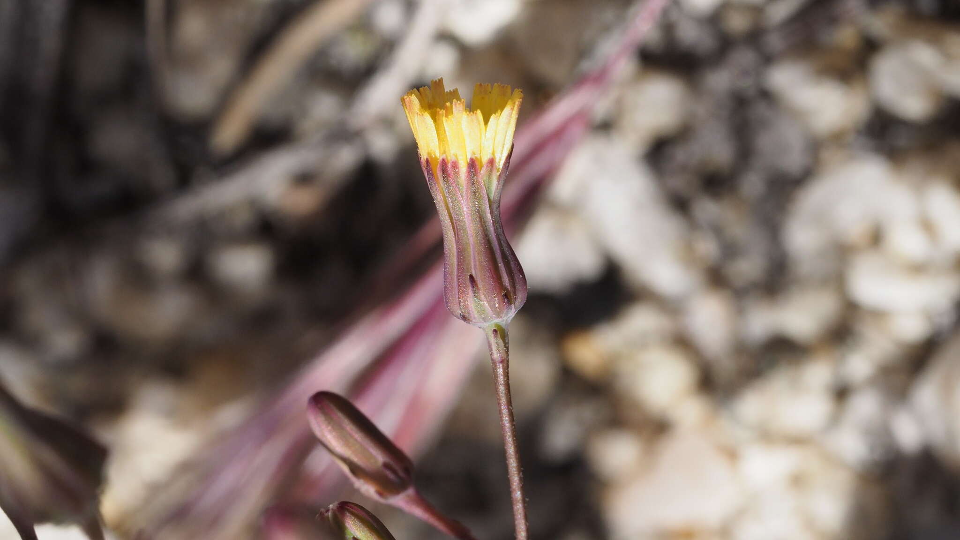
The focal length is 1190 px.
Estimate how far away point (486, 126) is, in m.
0.058
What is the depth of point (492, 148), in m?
0.058
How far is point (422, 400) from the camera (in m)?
0.087
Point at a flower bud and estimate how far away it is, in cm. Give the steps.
Position in the image: (471, 194)
Edges: (456, 90), (489, 325)
Size in pixels = sqrt((489 - 456)^2 + (325 - 90)^2) = 237 px
Actual size: about 1.1 cm
Distance = focal length * actual size / size in pixels = 1190 * 1.1 / 237 = 5.5 cm
